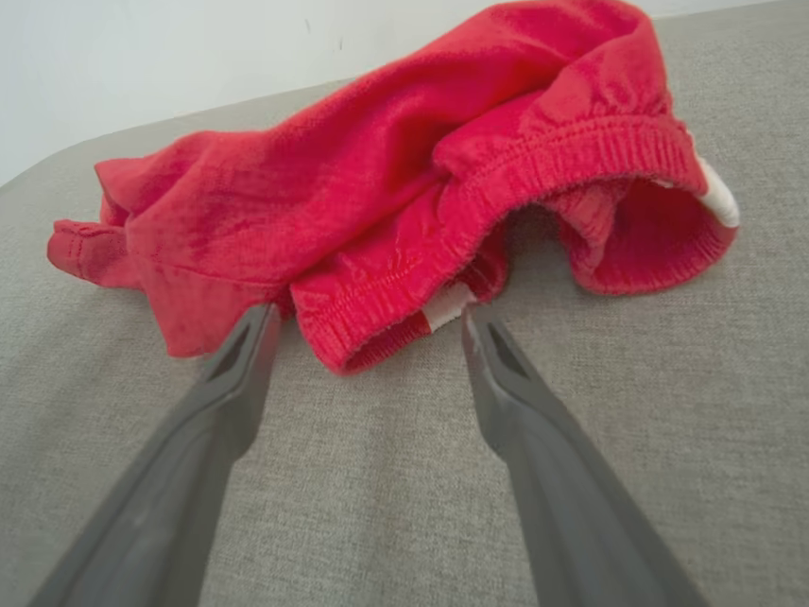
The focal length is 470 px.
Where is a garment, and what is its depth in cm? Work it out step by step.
Position in the image: (329, 214)
Endpoints: (352, 84), (420, 335)
Span in pixels = √((420 - 352)² + (335 - 84)²) = 260 px
Physical span ≈ 8.4 cm
Distance = focal length × physical span / span in pixels = 470 × 8.4 / 260 = 15.2 cm
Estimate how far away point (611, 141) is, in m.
0.11
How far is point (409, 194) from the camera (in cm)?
14.5
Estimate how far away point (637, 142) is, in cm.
11.0
